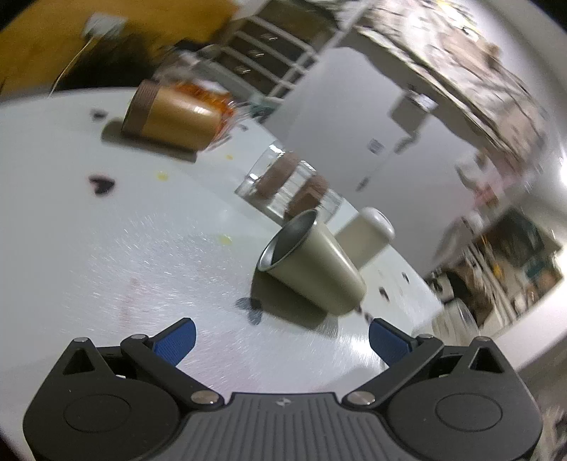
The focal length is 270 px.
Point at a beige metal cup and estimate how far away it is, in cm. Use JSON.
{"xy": [304, 255], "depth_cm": 23.6}
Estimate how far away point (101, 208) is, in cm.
19.5
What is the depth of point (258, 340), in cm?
22.0
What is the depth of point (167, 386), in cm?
6.4
